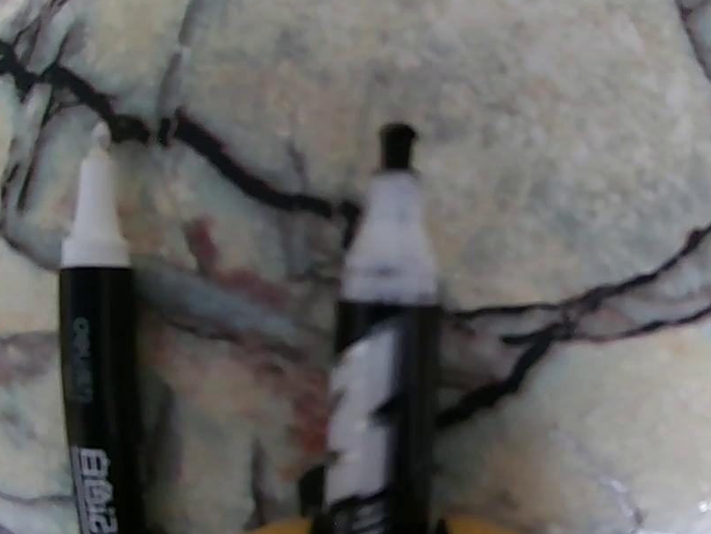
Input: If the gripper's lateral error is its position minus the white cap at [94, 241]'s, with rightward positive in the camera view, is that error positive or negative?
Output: positive
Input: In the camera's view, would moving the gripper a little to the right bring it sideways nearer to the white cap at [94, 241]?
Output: no
